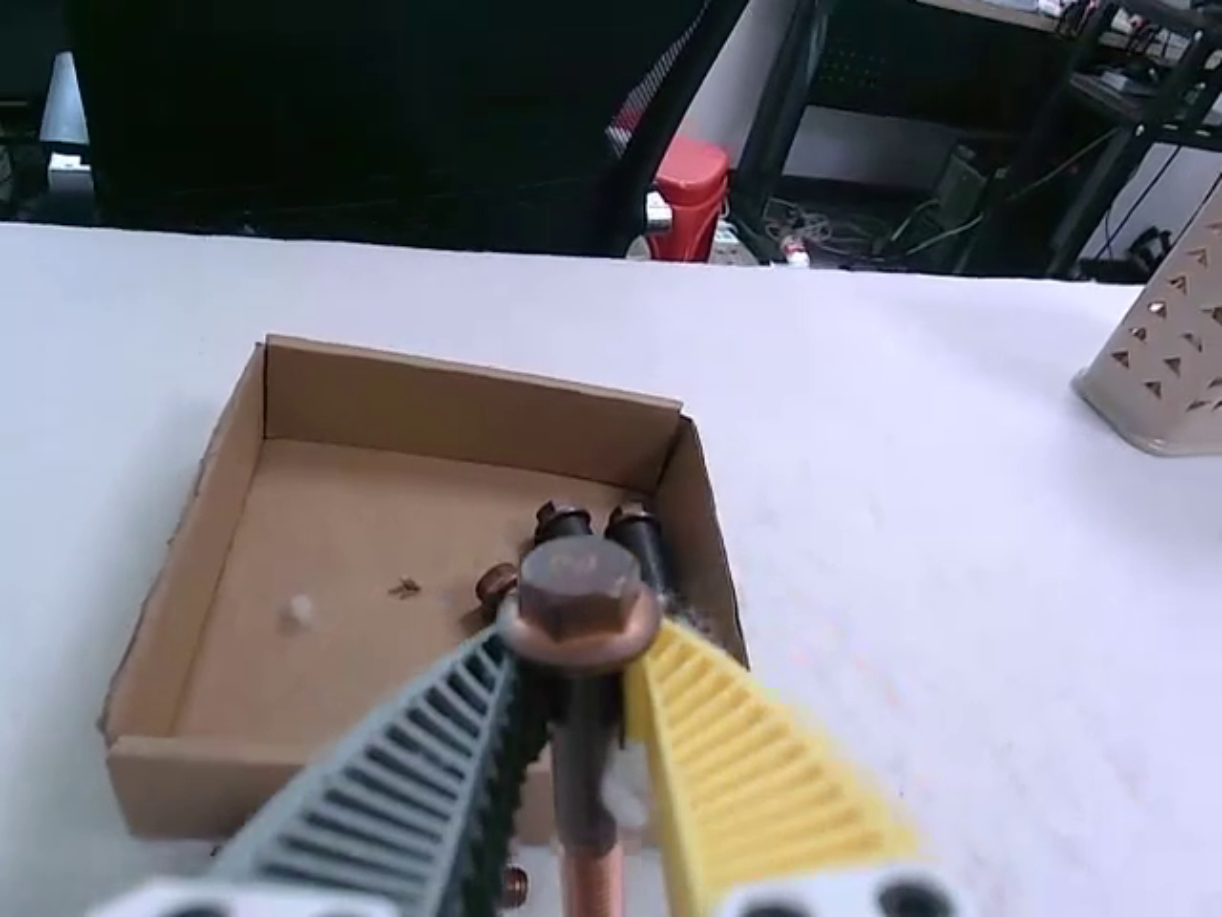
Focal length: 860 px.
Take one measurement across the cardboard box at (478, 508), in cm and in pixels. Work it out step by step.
Real size ~ 20.2 cm
Opposite edges: (139, 623), (696, 435)
Size in the image = sqrt((696 - 139)**2 + (623 - 435)**2) = 588 px
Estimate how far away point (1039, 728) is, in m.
0.318
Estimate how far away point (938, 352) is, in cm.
49.9
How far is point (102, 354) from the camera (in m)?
0.360
